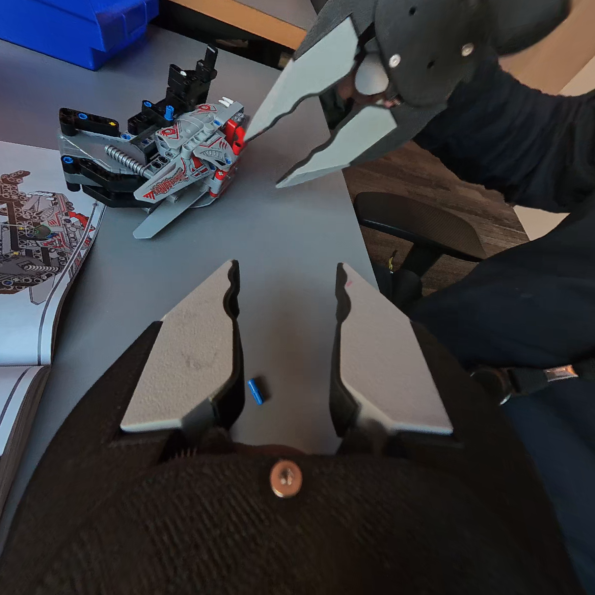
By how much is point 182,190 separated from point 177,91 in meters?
0.075

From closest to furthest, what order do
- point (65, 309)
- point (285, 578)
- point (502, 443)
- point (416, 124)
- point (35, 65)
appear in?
1. point (285, 578)
2. point (502, 443)
3. point (65, 309)
4. point (416, 124)
5. point (35, 65)

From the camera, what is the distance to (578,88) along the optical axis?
203.3cm

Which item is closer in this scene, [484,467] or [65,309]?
[484,467]

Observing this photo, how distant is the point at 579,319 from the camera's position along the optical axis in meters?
0.203

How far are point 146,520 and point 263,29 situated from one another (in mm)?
646

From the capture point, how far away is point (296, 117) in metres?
0.415

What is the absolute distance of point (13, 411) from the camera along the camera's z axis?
11.7cm

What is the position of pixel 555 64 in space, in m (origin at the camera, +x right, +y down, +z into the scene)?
(2.924, -2.667, 3.117)

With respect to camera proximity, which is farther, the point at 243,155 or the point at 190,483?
the point at 243,155

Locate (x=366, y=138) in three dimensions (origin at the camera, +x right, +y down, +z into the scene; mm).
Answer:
(50, -119, 200)

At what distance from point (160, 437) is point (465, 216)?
2.434 meters

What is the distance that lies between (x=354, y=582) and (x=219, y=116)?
0.882 feet

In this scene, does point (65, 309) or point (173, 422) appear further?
point (65, 309)

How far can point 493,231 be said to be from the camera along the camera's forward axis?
205.9cm

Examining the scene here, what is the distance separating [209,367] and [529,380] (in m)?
0.228

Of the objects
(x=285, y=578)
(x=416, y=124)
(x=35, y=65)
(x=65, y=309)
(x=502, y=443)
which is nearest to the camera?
(x=285, y=578)

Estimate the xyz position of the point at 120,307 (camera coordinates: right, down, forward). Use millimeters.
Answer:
(-115, 6, 172)

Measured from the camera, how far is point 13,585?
0.136 feet

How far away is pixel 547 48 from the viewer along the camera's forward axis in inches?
117.09

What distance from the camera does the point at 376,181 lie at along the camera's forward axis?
188.9 centimetres

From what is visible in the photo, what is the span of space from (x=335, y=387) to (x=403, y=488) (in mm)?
28

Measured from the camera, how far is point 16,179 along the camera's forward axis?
194mm
